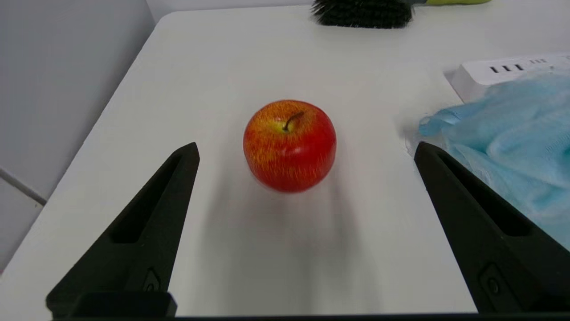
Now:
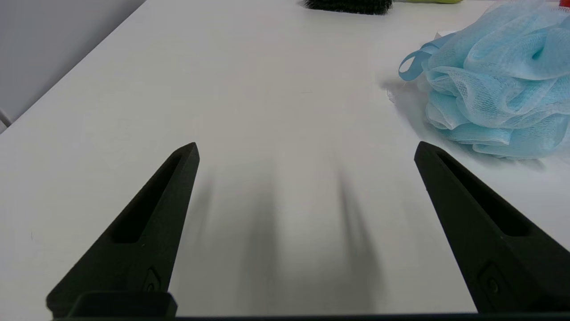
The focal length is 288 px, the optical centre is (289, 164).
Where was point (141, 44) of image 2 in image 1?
[154, 88]
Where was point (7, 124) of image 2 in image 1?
[42, 202]
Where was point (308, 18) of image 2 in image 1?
[321, 35]
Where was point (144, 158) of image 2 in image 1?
hidden
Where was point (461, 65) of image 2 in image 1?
[485, 147]
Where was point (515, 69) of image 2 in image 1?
[543, 170]
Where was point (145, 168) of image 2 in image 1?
hidden
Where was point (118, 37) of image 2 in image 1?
[131, 79]
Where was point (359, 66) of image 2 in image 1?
[376, 105]
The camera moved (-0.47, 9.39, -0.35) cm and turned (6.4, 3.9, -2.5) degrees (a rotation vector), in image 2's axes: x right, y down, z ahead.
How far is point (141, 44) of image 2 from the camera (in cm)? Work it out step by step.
In image 1: (154, 88)
Lens distortion: small
Without the rotation = (154, 88) rotated by (-6.4, -3.9, 2.5) degrees = (136, 113)
Parallax in y = 113 − 44 = 69 px
Pixels from centre = 113 − 164 = -51 px
Depth = (focal length × move down − pixels from centre × move ahead) / parallax = (288 × 9.39 − (-51) × (-0.35)) / 69 = (2704.32 − 17.85) / 69 = 2686.47 / 69 = 38.9 cm
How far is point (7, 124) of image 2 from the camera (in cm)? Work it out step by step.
In image 1: (42, 202)
Lens distortion: small
Without the rotation = (42, 202) rotated by (-6.4, -3.9, 2.5) degrees = (-2, 227)
Parallax in y = 227 − 124 = 103 px
Pixels from centre = 227 − 164 = 63 px
Depth = (focal length × move down − pixels from centre × move ahead) / parallax = (288 × 9.39 − 63 × (-0.35)) / 103 = (2704.32 − (-22.05)) / 103 = 2726.37 / 103 = 26.5 cm
